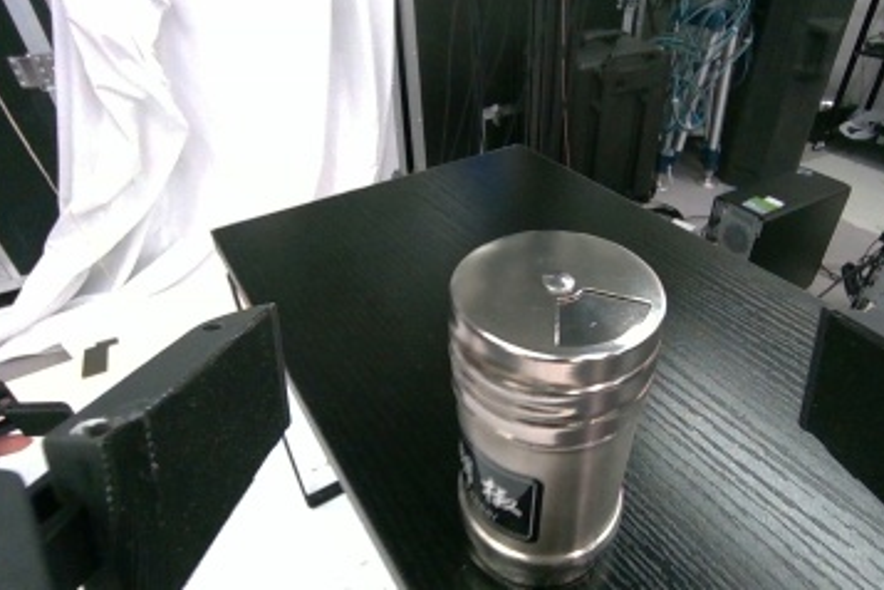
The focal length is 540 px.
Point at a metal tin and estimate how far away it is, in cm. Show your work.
Position in the image: (560, 303)
Edges: (459, 407), (640, 407)
Span in the image = 640 − 459 = 181 px
Actual span ≈ 3.4 cm
Depth = focal length × actual span / span in the image = 540 × 3.4 / 181 = 10.1 cm
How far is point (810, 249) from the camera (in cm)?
160.0
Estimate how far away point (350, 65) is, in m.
1.63
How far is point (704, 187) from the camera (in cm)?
233.1
